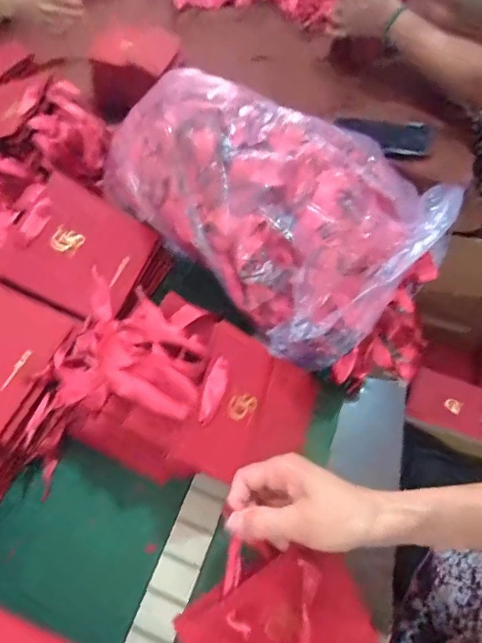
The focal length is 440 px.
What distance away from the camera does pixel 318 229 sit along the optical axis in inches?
17.93

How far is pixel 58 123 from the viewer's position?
0.597 metres

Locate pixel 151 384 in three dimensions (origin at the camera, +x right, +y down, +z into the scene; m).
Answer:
(-0.080, 0.056, 0.390)

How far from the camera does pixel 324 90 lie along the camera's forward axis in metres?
0.953

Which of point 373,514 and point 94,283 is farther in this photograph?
point 94,283

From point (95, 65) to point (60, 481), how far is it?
2.165ft

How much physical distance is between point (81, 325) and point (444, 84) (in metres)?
0.789

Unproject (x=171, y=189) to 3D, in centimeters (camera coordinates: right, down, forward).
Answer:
(-7.8, -14.8, 49.2)

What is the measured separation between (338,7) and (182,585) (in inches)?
39.39

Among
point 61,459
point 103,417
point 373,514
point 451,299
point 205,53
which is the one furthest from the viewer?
point 205,53

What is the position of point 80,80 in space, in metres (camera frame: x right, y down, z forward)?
(-0.286, -0.428, 0.776)

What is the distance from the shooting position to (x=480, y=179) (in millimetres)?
774

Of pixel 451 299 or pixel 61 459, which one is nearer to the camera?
pixel 61 459

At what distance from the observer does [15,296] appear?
1.507 ft

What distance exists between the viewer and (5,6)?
859 mm

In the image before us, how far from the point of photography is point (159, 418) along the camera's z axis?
15.25 inches

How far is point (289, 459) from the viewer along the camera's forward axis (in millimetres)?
353

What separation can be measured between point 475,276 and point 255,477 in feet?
2.133

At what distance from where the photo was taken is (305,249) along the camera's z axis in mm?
476

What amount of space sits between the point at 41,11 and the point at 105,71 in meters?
0.283

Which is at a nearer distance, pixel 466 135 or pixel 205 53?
pixel 466 135

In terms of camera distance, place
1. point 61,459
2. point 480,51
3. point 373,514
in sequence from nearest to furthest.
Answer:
point 373,514
point 61,459
point 480,51

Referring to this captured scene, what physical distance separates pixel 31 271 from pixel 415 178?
561 millimetres
